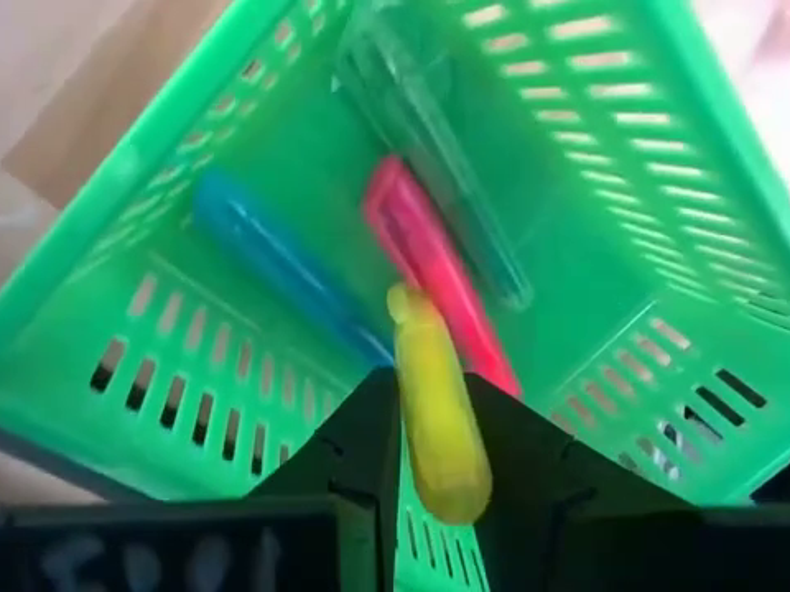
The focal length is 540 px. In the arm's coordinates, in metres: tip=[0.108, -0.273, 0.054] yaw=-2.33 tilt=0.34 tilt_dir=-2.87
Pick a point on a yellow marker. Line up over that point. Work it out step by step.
Yellow marker: at (440, 403)
Going straight down, the gripper lands at: (380, 302)
Error right in the image ≈ -0.007 m (measured in the arm's xy plane; from this camera angle, the point appears right of the landing spot)
Error up in the image ≈ 0.013 m (measured in the arm's xy plane; from this camera angle, the point appears below the landing spot)
Image right, in the arm's axes = (cos(yaw), sin(yaw)) = (cos(-2.33), sin(-2.33)) = (-0.688, -0.725)
Image up, in the arm's axes = (-sin(yaw), cos(yaw)) = (0.725, -0.688)
Move = error right × image right + error up × image up = -0.007 × (-0.688, -0.725) + 0.013 × (0.725, -0.688) = (0.014, -0.004) m
New position = tip + move = (0.108, -0.273) + (0.014, -0.004) = (0.122, -0.277) m
Distance to move = √(0.014² + (-0.004)²) = 0.015 m
Lined up before the move (within 0.02 m)? 0.015 < 0.02, so yes
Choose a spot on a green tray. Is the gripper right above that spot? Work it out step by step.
Green tray: at (644, 181)
Going straight down, the gripper lands at: (380, 302)
Error right in the image ≈ 0.051 m
Error up in the image ≈ 0.036 m
Image right, in the arm's axes = (cos(yaw), sin(yaw)) = (cos(-2.33), sin(-2.33)) = (-0.688, -0.725)
Image up, in the arm's axes = (-sin(yaw), cos(yaw)) = (0.725, -0.688)
Move = error right × image right + error up × image up = 0.051 × (-0.688, -0.725) + 0.036 × (0.725, -0.688) = (-0.009, -0.062) m
New position = tip + move = (0.108, -0.273) + (-0.009, -0.062) = (0.099, -0.335) m
Distance to move = √((-0.009)² + (-0.062)²) = 0.063 m
Lined up (within 0.02 m)? 0.063 ≥ 0.02, so no
